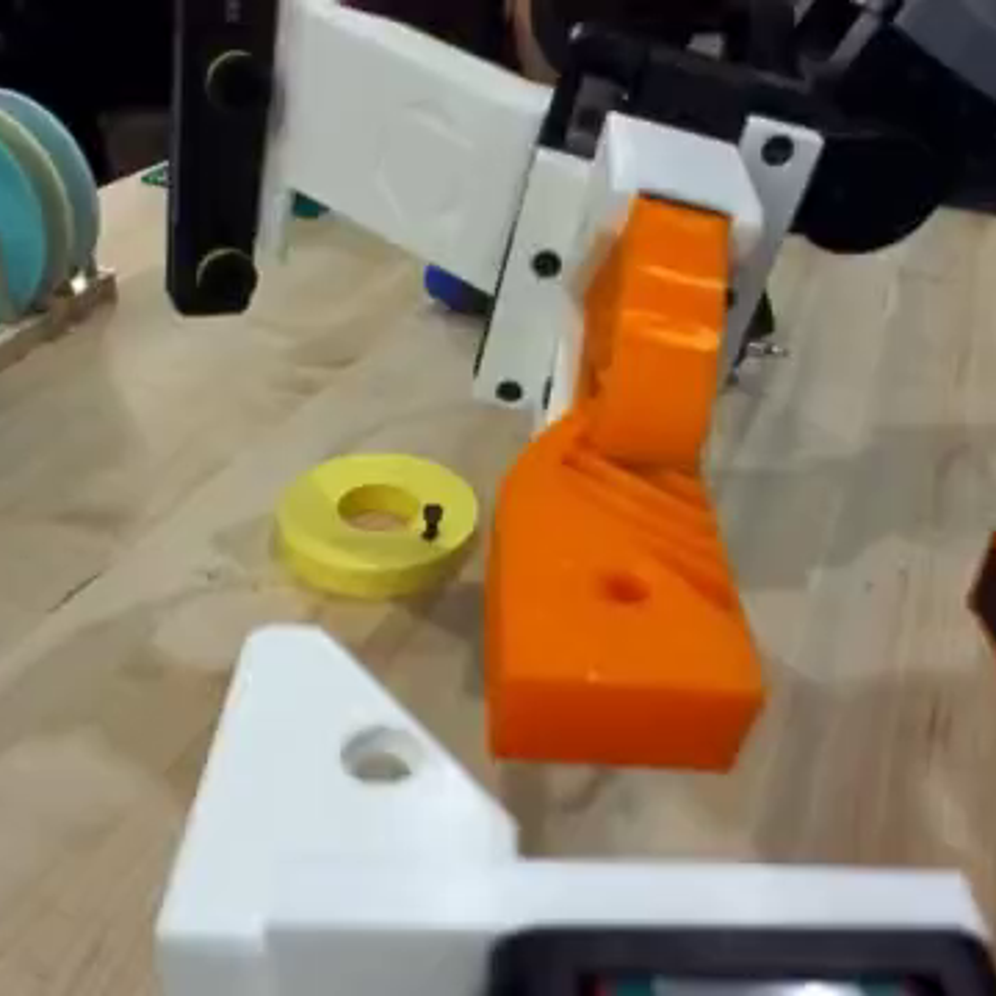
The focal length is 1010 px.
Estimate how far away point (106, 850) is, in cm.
32.2
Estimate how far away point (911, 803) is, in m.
0.36
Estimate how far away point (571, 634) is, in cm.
14.8
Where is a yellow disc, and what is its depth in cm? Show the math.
Pixel: (361, 513)
Opposite edges: (278, 525), (474, 525)
Size in pixels = 474 − 278 = 196 px
True size ≈ 8.5 cm
Depth = focal length × true size / size in pixels = 1010 × 8.5 / 196 = 43.8 cm
